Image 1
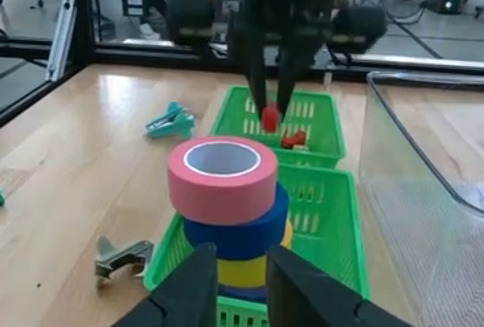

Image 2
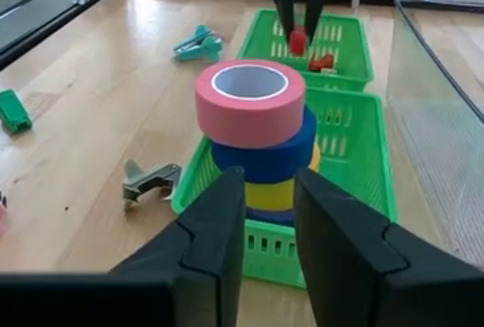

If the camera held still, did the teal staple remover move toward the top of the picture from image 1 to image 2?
Yes

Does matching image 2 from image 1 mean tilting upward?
No

